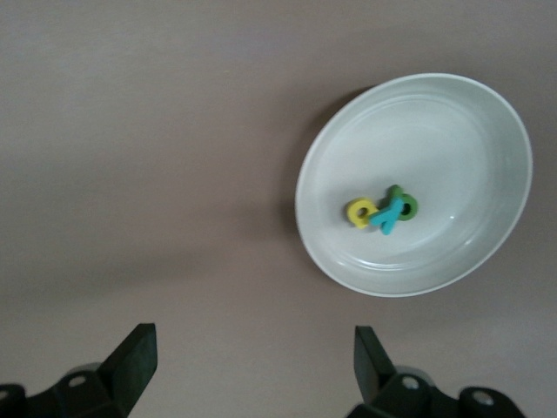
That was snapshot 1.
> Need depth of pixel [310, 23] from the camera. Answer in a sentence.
Measured from the camera, pixel [310, 23] is 9.8 inches away.
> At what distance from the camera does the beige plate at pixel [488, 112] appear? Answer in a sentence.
The depth of the beige plate at pixel [488, 112] is 10.4 inches.
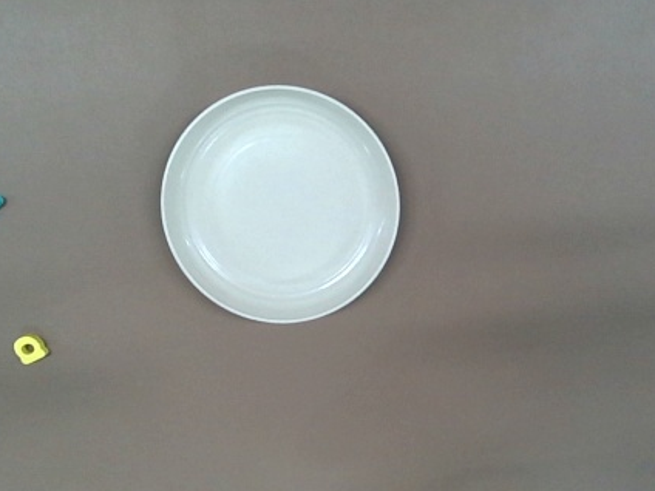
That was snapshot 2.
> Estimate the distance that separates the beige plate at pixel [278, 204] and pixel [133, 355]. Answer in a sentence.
The distance separating the beige plate at pixel [278, 204] and pixel [133, 355] is roughly 7.8 inches.
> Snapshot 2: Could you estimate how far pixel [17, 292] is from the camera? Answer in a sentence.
From the lens, pixel [17, 292] is about 21.2 inches away.
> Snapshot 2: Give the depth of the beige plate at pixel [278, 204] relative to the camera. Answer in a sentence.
The distance from the camera to the beige plate at pixel [278, 204] is 20.6 inches.
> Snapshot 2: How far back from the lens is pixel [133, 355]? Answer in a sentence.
The distance from the camera to pixel [133, 355] is 21.8 inches.
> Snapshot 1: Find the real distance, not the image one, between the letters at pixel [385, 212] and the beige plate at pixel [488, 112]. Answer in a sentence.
As the crow flies, the letters at pixel [385, 212] to the beige plate at pixel [488, 112] is 4.4 inches.
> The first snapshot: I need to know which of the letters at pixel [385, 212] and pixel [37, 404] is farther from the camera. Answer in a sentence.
Of the letters at pixel [385, 212] and pixel [37, 404], the camera is farther from the letters at pixel [385, 212].
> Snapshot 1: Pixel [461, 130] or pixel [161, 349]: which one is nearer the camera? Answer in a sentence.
In the comparison between pixel [461, 130] and pixel [161, 349], the closer to the camera is pixel [461, 130].
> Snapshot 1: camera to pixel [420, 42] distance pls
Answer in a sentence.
The scene depth at pixel [420, 42] is 10.1 inches.
